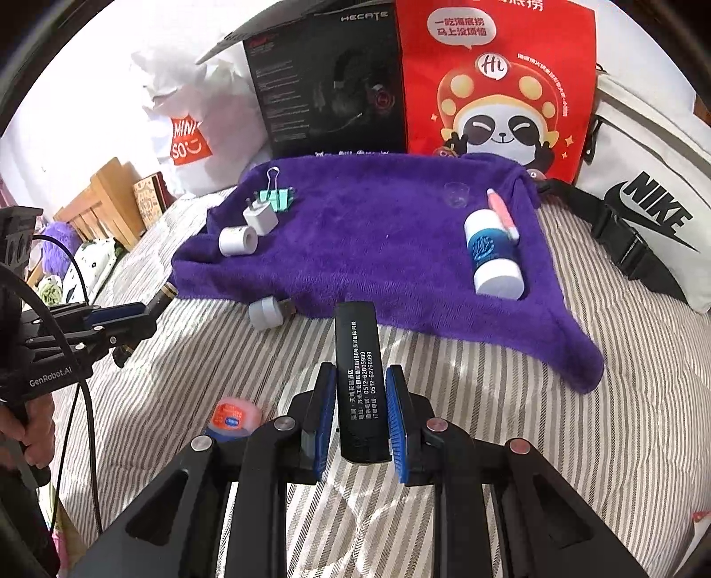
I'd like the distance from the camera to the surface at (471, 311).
15.5 cm.
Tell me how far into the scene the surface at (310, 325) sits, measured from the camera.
20.4 cm.
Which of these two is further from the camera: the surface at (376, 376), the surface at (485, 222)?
The surface at (485, 222).
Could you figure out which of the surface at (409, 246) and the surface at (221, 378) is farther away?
The surface at (409, 246).
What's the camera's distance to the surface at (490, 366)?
16.2 cm.
